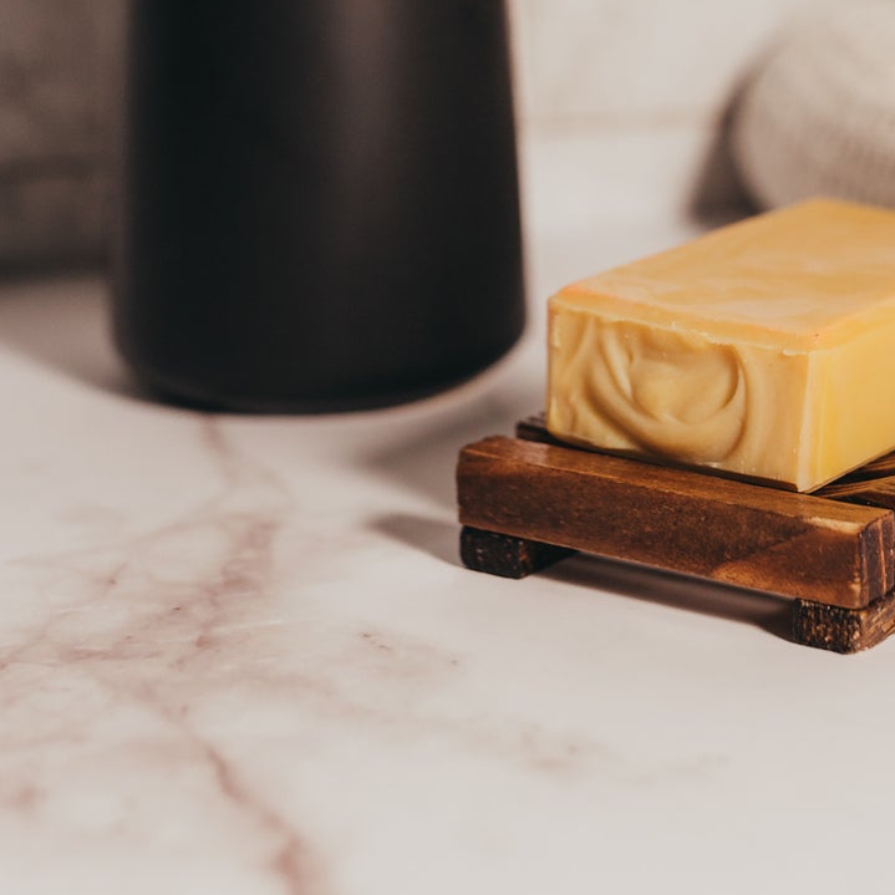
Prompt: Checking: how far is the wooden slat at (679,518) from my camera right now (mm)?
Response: 578

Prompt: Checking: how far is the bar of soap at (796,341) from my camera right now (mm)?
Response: 576

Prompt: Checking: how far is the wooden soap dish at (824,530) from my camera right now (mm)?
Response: 566

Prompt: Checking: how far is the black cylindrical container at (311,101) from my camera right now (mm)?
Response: 663

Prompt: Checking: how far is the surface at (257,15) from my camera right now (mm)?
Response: 662

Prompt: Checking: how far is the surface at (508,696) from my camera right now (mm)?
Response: 557

